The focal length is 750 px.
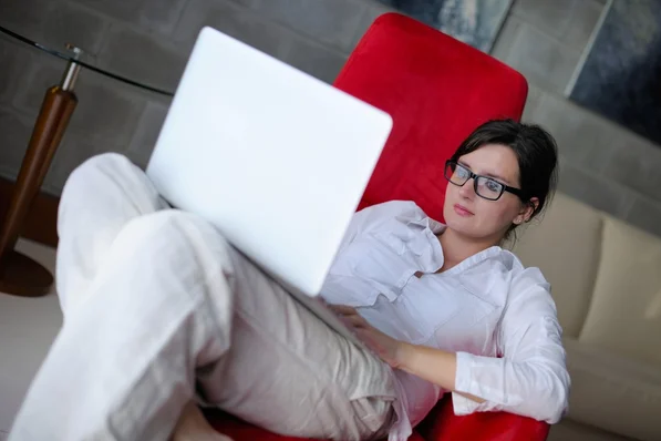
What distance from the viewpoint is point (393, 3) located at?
95.6 inches

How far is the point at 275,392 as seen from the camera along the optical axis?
943 mm

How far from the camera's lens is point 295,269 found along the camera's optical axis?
0.86m

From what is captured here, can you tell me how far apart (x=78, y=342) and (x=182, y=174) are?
0.28m

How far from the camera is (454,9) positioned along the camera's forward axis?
98.8 inches

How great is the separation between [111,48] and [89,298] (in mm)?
1566

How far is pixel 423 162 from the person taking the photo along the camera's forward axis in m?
1.69

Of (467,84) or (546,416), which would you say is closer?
(546,416)

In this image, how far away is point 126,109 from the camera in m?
2.27

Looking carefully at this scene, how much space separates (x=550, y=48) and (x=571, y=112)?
9.9 inches

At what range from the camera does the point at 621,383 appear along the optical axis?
7.05 feet

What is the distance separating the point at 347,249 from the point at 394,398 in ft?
1.49

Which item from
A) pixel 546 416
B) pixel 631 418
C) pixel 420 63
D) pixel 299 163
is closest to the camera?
pixel 299 163

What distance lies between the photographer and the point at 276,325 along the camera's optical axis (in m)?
0.91

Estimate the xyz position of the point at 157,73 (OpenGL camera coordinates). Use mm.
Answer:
(-521, 442, -2266)

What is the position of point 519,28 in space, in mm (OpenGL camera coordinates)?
(648, 657, -2572)

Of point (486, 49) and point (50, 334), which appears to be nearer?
point (50, 334)

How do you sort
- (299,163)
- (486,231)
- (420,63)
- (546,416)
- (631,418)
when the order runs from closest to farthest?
(299,163) → (546,416) → (486,231) → (420,63) → (631,418)

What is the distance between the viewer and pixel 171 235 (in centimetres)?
83

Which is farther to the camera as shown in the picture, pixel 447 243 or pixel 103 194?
pixel 447 243

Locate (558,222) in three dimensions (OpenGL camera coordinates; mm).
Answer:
(708, -5, -2333)

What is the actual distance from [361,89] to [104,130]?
94cm

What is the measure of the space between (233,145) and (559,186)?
2139mm
